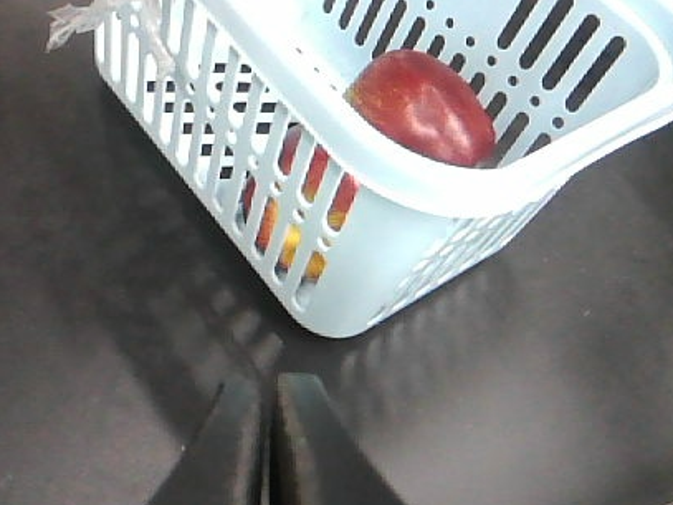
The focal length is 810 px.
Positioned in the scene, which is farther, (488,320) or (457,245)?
(488,320)

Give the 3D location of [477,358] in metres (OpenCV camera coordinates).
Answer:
(0.069, 0.052, 0.416)

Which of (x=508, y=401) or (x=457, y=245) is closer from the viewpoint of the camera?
(x=457, y=245)

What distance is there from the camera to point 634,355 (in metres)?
0.446

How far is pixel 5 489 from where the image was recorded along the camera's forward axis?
31.0 cm

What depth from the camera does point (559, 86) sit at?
0.412m

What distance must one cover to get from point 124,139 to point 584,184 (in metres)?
0.278

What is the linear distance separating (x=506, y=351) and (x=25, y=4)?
1.109ft

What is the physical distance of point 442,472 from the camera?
373 mm

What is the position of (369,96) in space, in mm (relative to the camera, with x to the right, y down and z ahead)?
(17, -79, 415)

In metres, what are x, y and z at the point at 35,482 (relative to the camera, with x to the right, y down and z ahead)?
(-0.117, 0.090, 0.315)

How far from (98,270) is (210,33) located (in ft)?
0.423

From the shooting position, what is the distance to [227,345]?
0.378 meters

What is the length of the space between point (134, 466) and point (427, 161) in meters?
0.173

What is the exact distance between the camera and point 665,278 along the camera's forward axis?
1.596 feet

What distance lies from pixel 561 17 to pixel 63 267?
394mm

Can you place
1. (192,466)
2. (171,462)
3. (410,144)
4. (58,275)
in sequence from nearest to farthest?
1. (192,466)
2. (171,462)
3. (58,275)
4. (410,144)

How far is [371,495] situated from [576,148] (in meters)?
0.236

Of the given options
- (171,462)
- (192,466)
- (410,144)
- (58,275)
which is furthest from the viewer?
(410,144)

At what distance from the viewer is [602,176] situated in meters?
0.525

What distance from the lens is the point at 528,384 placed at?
1.361 feet

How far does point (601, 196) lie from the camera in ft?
1.684

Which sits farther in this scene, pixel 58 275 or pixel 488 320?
pixel 488 320
